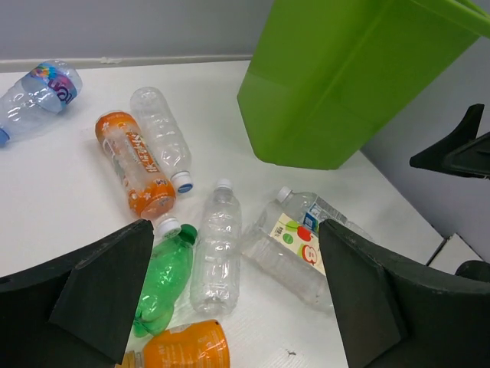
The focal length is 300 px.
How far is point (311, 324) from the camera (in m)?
0.46
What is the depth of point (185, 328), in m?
0.35
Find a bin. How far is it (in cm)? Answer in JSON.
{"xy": [338, 65], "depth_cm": 45.5}
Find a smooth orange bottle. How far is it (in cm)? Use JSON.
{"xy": [150, 192], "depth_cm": 41.5}
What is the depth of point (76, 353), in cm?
8.3
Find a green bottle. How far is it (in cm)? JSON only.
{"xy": [171, 261], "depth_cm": 37.2}
